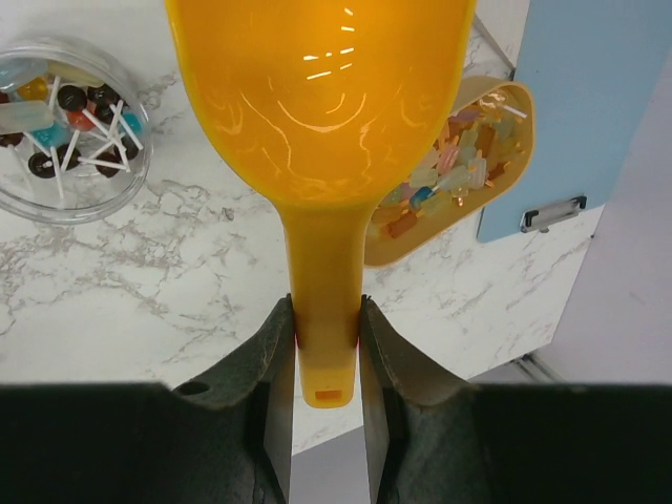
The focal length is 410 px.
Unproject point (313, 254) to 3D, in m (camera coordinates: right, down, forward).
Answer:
(-0.006, 0.000, 0.108)

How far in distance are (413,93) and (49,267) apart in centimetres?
28.8

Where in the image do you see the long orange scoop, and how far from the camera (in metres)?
(320, 95), 0.083 metres

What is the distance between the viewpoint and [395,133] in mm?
88

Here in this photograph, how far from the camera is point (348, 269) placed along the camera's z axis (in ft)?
0.373

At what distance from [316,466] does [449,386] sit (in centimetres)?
56.8

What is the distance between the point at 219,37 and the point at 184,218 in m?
0.239

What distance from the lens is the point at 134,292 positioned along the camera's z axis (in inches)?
12.32

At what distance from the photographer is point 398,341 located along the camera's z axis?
10.2cm

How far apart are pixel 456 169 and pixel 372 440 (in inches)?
11.98

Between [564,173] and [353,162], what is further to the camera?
[564,173]

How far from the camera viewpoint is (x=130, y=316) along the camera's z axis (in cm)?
32.2

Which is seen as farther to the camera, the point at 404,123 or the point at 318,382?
the point at 318,382

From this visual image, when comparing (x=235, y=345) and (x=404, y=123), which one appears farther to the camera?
(x=235, y=345)

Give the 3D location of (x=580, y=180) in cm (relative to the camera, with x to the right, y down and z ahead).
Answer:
(28.4, -8.5, 47.1)

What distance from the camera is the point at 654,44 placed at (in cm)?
40.7

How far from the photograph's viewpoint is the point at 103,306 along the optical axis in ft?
1.010

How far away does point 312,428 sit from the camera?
505mm
